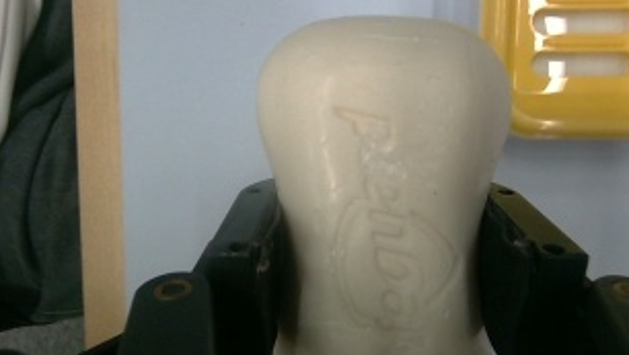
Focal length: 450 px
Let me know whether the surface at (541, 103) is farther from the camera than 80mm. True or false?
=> True.
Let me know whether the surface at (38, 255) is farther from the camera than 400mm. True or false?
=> False.
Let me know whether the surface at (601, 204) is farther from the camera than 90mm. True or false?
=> True.
